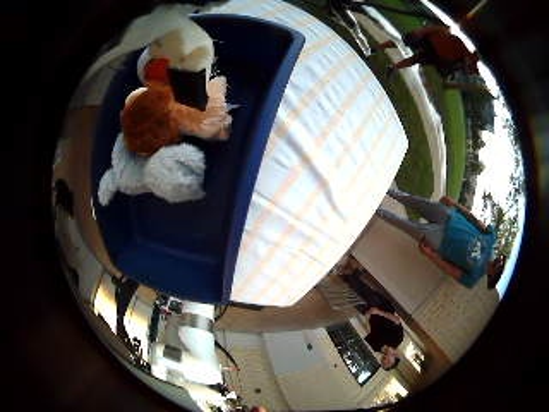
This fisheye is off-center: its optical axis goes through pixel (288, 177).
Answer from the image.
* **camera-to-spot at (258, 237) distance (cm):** 24.4
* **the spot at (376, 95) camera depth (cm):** 23.0
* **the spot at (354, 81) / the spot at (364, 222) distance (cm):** 36.6
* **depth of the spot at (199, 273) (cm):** 18.0
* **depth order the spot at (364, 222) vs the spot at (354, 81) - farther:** spot at (364, 222)
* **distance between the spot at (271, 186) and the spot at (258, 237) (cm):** 10.8
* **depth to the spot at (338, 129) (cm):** 22.9
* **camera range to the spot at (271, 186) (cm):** 22.3
